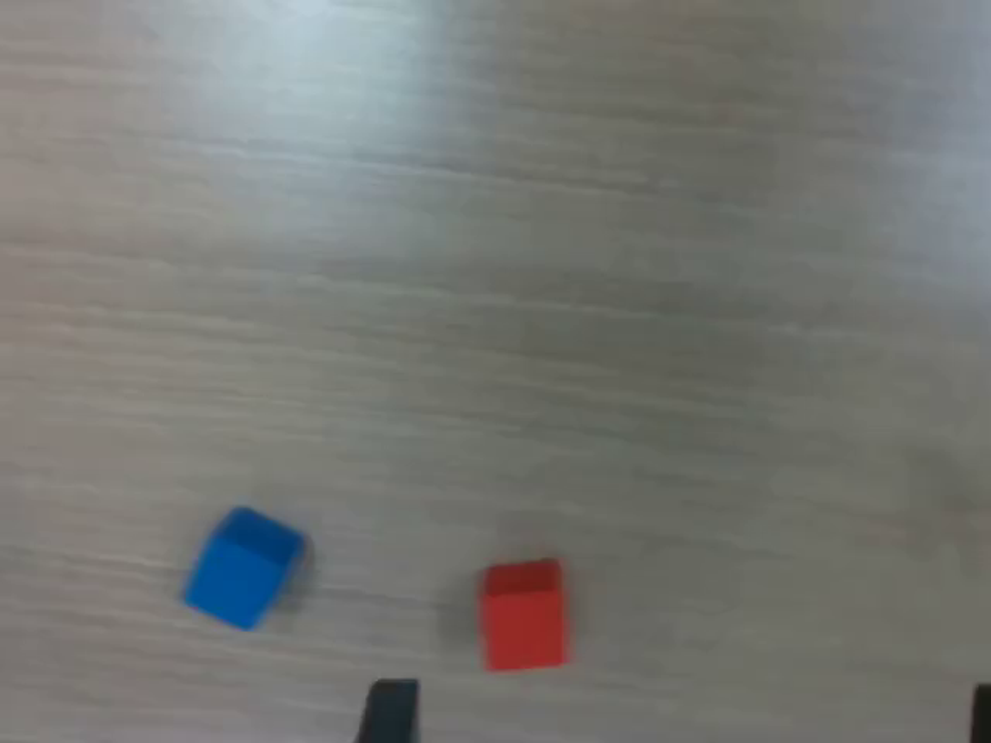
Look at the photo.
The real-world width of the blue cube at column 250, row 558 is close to 2.6 centimeters.
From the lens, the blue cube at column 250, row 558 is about 29.1 centimeters away.
